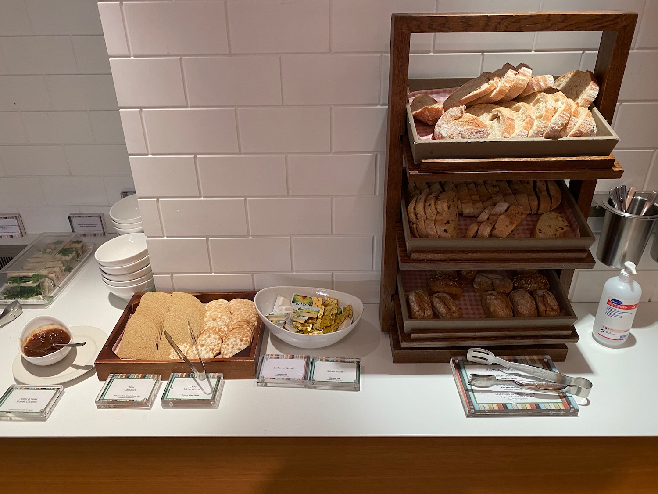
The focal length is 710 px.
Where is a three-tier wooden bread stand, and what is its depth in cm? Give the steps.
Position in the image: (490, 167)
Opposite edges: (409, 362), (553, 14)
Apparent size = √((553 − 409)² + (362 − 14)²) = 377 px
Real size ≈ 61.2 cm
Distance from the camera = focal length × real size / apparent size = 710 × 61.2 / 377 = 115.3 cm
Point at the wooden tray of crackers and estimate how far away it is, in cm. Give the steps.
Position in the image: (173, 317)
Opposite edges: (102, 346), (263, 326)
Apparent size = √((263 − 102)² + (346 − 326)²) = 162 px
Real size ≈ 30.7 cm
Distance from the camera = focal length × real size / apparent size = 710 × 30.7 / 162 = 134.5 cm
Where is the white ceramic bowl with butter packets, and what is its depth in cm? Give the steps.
Position in the image: (298, 338)
Opposite edges: (256, 308), (357, 321)
Apparent size = √((357 − 256)² + (321 − 308)²) = 102 px
Real size ≈ 20.4 cm
Distance from the camera = focal length × real size / apparent size = 710 × 20.4 / 102 = 142.0 cm
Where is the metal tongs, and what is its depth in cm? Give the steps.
Position in the image: (535, 372)
Opposite edges: (467, 358), (591, 389)
Apparent size = √((591 − 467)² + (389 − 358)²) = 128 px
Real size ≈ 22.5 cm
Distance from the camera = focal length × real size / apparent size = 710 × 22.5 / 128 = 124.8 cm
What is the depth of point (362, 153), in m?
1.328
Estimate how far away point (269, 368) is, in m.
1.317
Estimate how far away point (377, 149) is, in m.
1.321
